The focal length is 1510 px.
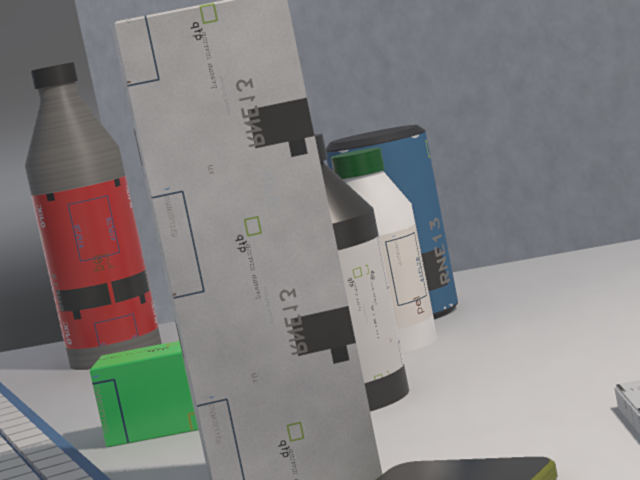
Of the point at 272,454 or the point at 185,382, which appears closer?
the point at 272,454

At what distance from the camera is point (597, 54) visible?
14.627 feet

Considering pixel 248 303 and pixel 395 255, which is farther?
pixel 395 255

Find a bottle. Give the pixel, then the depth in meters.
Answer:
(87, 226), 1.013 meters

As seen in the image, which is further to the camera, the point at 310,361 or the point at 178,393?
the point at 178,393

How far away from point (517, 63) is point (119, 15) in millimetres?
1931

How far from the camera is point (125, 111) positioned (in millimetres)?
6061

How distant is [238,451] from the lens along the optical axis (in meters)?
0.608

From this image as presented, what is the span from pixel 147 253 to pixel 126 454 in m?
5.439

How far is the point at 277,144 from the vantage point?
599 mm

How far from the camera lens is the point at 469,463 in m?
0.604

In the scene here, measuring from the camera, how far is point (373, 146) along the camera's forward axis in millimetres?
938

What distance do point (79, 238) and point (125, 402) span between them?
0.818 feet

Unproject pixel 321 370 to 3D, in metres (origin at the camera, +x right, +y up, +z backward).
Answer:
(0.001, -0.053, -0.610)

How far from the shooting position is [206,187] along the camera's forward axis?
1.956 ft

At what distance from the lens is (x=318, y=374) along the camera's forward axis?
0.610 meters

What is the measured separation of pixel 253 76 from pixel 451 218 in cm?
442.6

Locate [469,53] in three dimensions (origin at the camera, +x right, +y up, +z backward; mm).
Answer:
(475, 593, -4788)
